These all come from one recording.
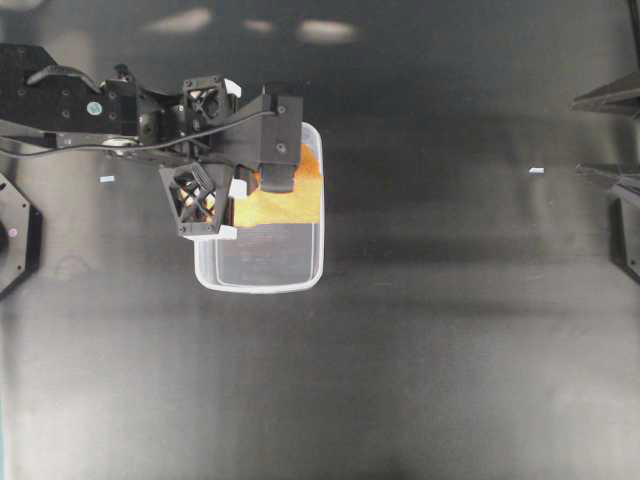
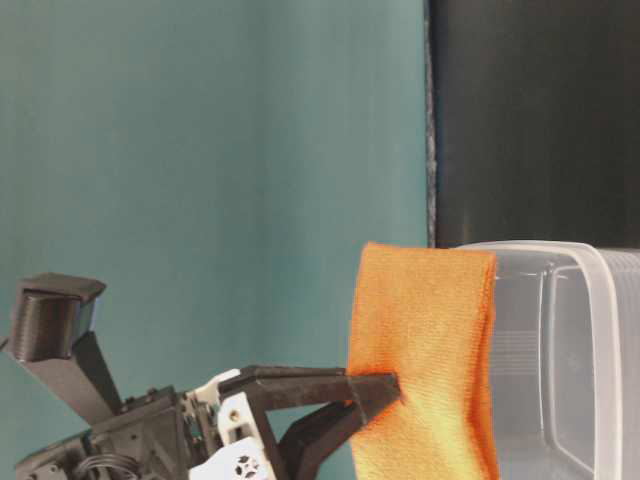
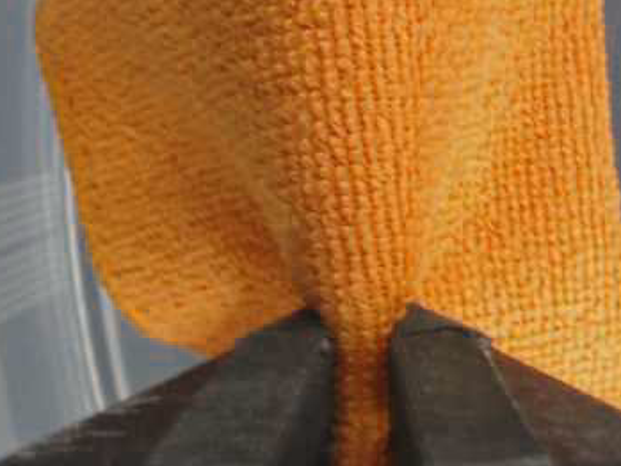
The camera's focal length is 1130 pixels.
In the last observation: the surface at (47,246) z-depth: 10.9 inches
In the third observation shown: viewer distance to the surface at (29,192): 10.6 inches
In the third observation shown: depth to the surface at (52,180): 10.9 inches
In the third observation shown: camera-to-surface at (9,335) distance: 10.4 inches
